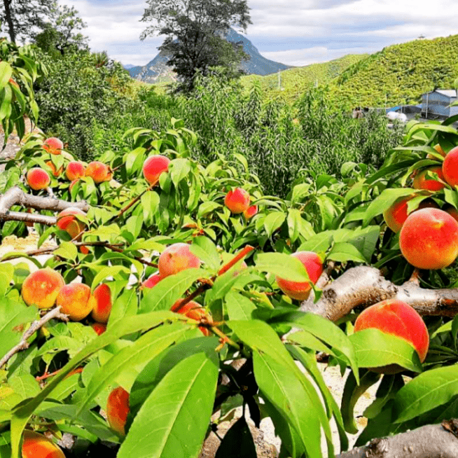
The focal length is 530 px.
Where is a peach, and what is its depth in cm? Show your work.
Position in the image: (396, 325)
Endpoints: (370, 306), (426, 351)
Span in the image = sqrt((426 - 370)^2 + (351 - 306)^2) = 72 px
Physical span ≈ 6.8 cm
Distance from the camera = focal length * physical span / span in the image = 530 * 6.8 / 72 = 50.1 cm
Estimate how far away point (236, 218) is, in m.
1.31
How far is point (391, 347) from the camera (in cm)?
45.1
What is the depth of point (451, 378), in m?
0.42
